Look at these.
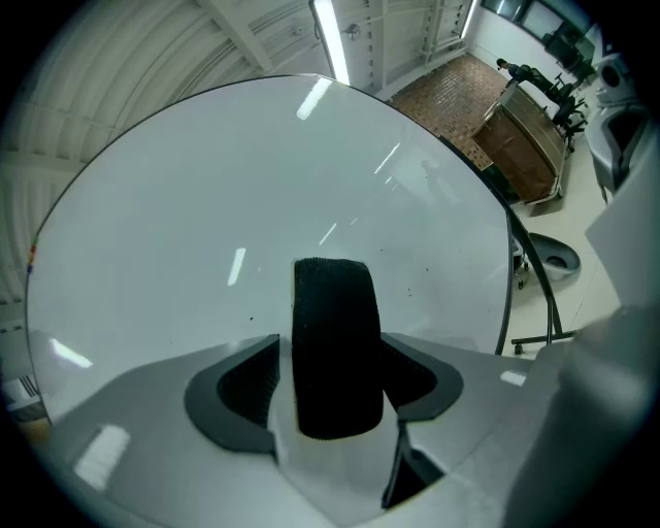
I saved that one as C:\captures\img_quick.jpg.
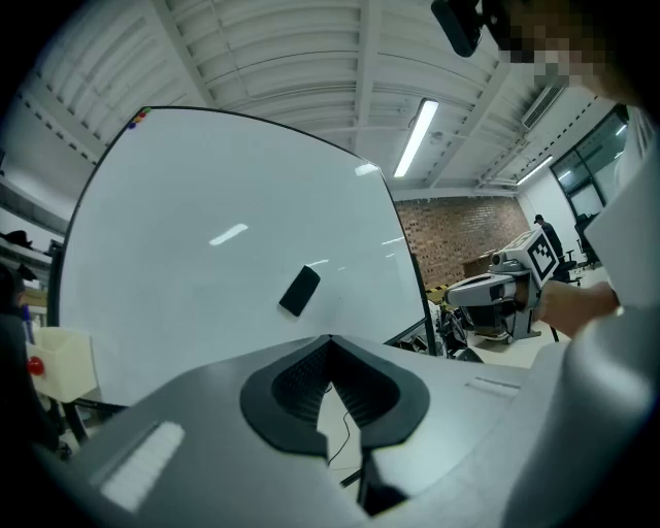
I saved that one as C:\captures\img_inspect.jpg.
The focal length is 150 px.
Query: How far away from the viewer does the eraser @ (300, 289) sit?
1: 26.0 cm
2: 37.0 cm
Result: 2
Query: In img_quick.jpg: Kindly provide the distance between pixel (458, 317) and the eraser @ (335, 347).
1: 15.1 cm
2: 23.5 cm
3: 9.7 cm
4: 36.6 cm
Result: 1
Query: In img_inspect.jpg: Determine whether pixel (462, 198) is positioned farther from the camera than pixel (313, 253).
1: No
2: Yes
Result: 2
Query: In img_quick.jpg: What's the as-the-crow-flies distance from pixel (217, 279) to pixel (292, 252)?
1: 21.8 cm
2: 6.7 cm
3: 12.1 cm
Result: 2
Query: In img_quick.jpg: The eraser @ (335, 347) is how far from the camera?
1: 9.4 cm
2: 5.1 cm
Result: 1
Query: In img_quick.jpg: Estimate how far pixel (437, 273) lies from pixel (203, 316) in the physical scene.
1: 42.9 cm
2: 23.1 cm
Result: 2
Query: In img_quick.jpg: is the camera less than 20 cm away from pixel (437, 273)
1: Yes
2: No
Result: 1
